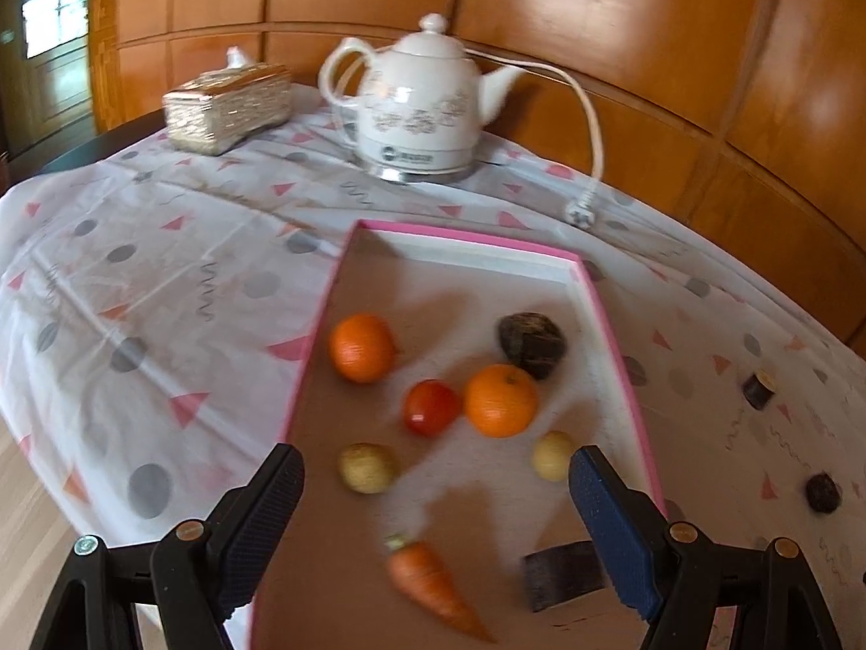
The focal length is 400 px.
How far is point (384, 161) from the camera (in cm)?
41.8
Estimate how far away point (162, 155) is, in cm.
43.1
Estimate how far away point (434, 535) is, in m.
0.175
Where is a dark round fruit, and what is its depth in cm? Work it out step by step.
Position in the image: (534, 345)
Endpoints: (500, 321), (560, 359)
Apparent size = √((560 − 500)² + (359 − 321)²) = 71 px
Real size ≈ 4.6 cm
Depth = focal length × real size ÷ apparent size = 400 × 4.6 ÷ 71 = 25.9 cm
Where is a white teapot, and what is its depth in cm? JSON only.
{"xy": [422, 104], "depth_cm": 36.4}
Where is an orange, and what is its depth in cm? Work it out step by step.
Position in the image: (501, 398)
Endpoints: (464, 400), (538, 400)
Apparent size = 538 − 464 = 74 px
Real size ≈ 4.0 cm
Depth = focal length × real size ÷ apparent size = 400 × 4.0 ÷ 74 = 21.6 cm
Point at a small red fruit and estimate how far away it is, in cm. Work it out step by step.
Position in the image: (429, 409)
Endpoints: (408, 428), (449, 387)
Apparent size = √((449 − 408)² + (428 − 387)²) = 58 px
Real size ≈ 3.0 cm
Depth = focal length × real size ÷ apparent size = 400 × 3.0 ÷ 58 = 20.7 cm
